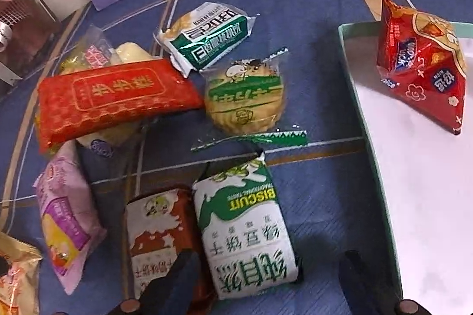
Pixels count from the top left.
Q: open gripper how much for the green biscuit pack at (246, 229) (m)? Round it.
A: 0.04
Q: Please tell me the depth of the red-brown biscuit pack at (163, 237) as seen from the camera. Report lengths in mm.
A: 128
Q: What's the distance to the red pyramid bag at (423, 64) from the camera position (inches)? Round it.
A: 4
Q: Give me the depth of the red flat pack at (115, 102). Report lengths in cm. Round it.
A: 13
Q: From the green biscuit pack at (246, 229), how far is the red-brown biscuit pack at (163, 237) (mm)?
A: 45
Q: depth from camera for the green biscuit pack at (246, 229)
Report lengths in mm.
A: 122
